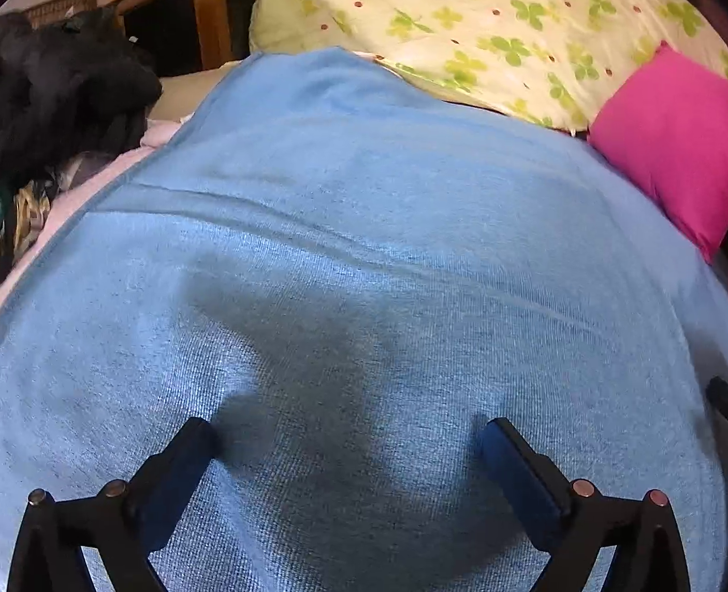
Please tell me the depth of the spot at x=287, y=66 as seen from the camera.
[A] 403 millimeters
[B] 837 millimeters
A
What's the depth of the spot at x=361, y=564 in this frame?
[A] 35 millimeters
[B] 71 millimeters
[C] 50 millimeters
B
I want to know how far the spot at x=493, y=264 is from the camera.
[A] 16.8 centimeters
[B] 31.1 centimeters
A
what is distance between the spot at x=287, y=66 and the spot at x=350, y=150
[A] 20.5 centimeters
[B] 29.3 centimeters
B
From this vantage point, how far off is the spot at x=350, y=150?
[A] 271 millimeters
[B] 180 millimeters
A
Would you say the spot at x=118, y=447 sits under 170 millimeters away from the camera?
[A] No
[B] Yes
B
